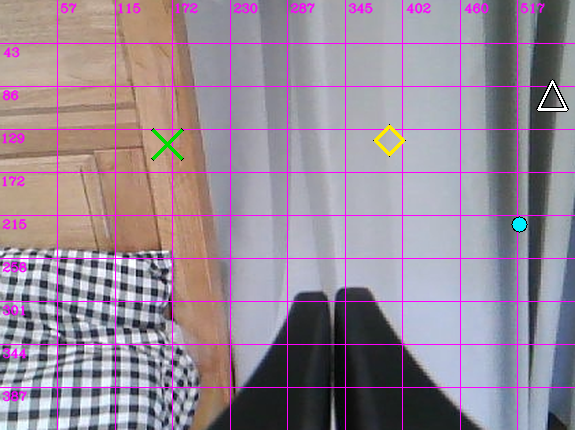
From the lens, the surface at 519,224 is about 1050 mm away.
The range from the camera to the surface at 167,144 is 835 mm.
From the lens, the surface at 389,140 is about 932 mm away.
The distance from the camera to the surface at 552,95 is 982 mm.
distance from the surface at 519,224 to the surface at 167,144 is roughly 565 mm
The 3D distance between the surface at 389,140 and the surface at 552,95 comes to 269 mm.
